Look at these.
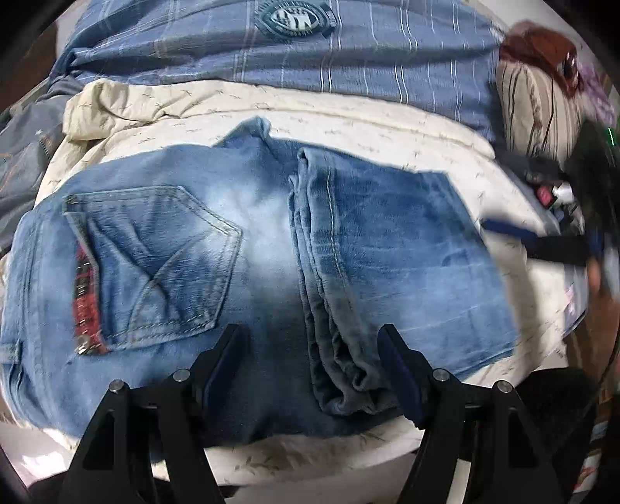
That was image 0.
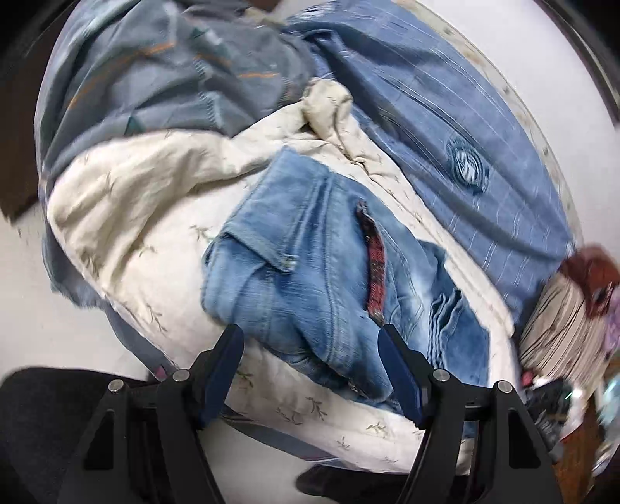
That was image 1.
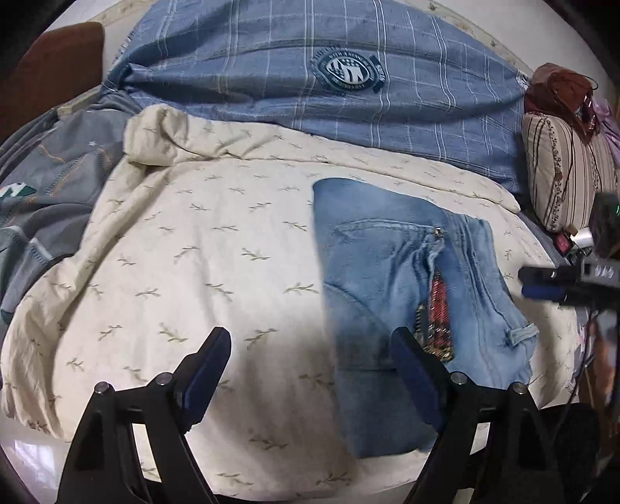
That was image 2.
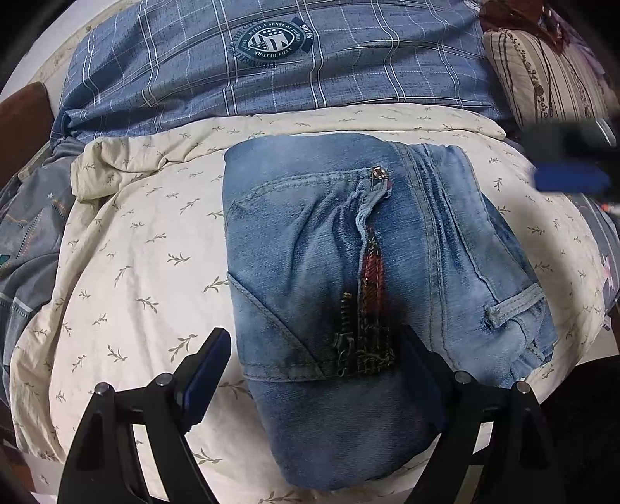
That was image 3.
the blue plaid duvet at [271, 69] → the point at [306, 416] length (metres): 0.47
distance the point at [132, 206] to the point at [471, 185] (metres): 0.38
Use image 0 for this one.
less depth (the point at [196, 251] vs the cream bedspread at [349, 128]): point at [196, 251]
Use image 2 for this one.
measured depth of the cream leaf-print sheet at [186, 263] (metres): 0.20
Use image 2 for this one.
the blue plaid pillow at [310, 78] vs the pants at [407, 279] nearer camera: pants
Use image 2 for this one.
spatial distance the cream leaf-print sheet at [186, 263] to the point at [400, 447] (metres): 0.22
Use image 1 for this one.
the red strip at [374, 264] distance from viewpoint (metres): 0.19
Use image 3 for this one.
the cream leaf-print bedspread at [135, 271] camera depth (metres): 0.18
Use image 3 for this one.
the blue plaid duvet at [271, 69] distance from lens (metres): 0.31
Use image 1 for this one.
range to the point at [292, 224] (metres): 0.17
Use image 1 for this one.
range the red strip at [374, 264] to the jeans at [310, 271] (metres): 0.07
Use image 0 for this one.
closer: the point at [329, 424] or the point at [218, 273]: point at [329, 424]
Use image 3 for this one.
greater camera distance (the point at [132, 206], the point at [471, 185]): point at [132, 206]
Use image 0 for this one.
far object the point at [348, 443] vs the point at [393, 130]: point at [393, 130]
